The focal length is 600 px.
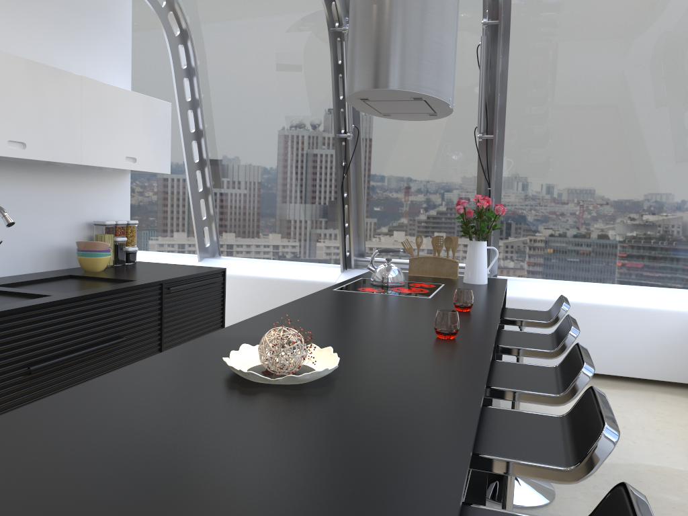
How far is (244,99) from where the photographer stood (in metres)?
5.66

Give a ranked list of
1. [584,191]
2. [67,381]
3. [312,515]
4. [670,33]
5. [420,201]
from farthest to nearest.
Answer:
[420,201] → [584,191] → [670,33] → [67,381] → [312,515]

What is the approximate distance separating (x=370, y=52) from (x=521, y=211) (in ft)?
9.00

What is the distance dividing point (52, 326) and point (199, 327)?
1.33 meters

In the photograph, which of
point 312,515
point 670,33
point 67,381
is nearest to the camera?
point 312,515

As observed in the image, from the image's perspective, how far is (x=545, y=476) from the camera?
4.72ft

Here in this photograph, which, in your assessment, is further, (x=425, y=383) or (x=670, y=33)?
(x=670, y=33)

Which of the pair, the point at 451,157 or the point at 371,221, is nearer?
the point at 451,157

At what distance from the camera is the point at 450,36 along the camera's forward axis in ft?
10.8

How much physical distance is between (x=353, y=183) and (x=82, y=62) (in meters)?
2.46

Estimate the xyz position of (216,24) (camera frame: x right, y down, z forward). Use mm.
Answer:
(-1157, -2122, 5415)

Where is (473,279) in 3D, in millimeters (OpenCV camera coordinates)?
(856, 145, 3945)

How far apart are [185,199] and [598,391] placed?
17.2 feet

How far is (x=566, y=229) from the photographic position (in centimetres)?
523

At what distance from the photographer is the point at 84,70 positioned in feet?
13.0

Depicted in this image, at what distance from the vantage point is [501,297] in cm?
342

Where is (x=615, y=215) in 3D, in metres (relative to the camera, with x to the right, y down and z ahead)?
(2.31, -0.36, 5.07)

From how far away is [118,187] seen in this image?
4372mm

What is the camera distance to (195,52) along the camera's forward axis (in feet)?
18.5

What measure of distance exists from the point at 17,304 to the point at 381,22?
2.17m

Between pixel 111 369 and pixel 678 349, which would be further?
pixel 678 349

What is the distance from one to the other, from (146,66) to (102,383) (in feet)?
16.4

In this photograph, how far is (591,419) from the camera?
1.54m
